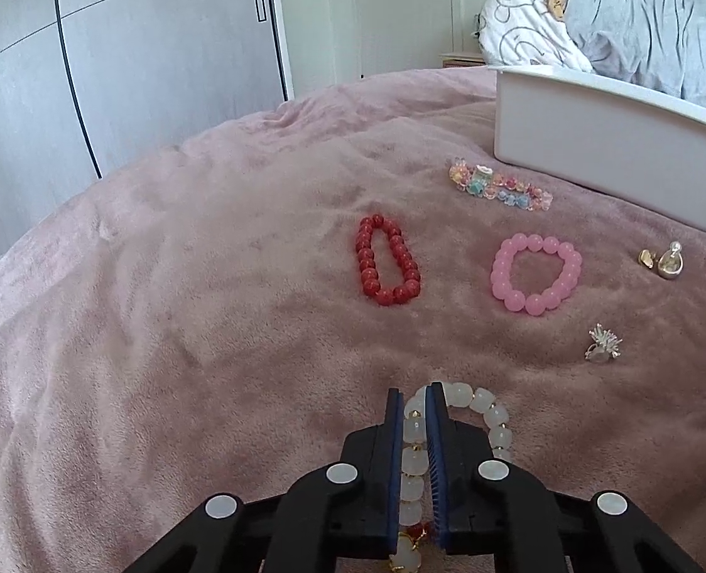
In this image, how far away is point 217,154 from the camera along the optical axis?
421 mm

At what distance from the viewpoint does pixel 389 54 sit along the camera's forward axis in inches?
85.61

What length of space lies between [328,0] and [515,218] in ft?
8.538

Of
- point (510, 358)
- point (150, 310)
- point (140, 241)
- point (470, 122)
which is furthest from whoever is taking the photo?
point (470, 122)

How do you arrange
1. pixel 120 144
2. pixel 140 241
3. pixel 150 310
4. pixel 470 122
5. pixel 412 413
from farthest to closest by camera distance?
1. pixel 120 144
2. pixel 470 122
3. pixel 140 241
4. pixel 150 310
5. pixel 412 413

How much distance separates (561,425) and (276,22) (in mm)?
1868

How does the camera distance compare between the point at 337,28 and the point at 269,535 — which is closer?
the point at 269,535

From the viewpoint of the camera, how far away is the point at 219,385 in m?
0.173

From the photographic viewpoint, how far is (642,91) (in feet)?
1.031

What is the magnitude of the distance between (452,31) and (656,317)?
7.084 ft

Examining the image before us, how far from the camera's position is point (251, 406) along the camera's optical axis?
0.164 meters

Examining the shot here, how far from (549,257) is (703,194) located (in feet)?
0.568

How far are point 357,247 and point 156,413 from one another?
0.158 metres

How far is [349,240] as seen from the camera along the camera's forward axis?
261 mm

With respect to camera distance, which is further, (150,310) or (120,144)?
(120,144)

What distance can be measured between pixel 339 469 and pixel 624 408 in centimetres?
13.9

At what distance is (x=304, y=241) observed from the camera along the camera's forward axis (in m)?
0.261

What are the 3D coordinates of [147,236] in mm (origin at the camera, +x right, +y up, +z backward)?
(-178, 44, -297)

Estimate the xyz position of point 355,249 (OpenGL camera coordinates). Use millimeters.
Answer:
(2, 24, -252)

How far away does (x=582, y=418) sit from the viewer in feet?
0.457

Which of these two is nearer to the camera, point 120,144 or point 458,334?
point 458,334

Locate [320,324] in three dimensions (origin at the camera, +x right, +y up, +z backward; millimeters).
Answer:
(-17, -20, -202)

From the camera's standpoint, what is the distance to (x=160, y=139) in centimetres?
135.2
